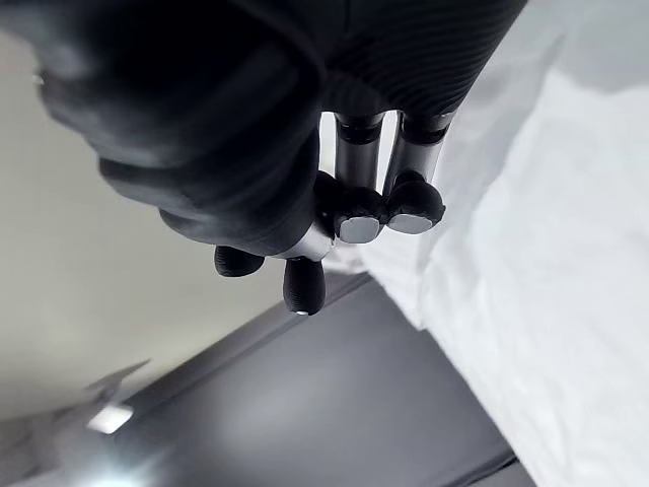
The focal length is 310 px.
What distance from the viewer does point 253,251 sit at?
89 mm

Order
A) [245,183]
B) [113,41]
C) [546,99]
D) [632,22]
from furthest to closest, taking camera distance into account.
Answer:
[546,99] > [632,22] > [245,183] > [113,41]

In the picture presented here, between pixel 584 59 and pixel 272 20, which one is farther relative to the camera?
pixel 584 59

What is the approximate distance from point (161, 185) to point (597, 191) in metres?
0.152

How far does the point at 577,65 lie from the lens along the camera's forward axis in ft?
0.345

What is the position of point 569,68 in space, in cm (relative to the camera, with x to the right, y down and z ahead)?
(9.0, -6.7, 10.8)

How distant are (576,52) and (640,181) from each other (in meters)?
0.049

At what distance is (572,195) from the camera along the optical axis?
5.15 inches

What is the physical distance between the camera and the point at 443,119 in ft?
0.334

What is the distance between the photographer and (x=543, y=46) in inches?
4.46

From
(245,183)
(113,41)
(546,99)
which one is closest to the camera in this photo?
(113,41)

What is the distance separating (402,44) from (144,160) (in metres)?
0.057

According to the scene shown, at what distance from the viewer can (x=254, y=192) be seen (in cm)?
6.3

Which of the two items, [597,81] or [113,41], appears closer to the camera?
[113,41]

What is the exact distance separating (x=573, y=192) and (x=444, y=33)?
4.24 inches

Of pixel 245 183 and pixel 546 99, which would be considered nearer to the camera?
pixel 245 183

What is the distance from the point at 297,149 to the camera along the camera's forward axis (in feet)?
0.217

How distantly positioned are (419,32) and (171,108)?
52 mm

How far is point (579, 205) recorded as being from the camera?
5.10 inches

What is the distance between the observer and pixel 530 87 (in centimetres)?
12.6

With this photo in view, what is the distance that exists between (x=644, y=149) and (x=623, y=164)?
0.035 ft

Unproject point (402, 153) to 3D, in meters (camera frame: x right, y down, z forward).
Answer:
(0.033, -0.040, 0.121)

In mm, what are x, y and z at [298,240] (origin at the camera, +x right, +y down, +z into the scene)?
(-6, -5, 102)
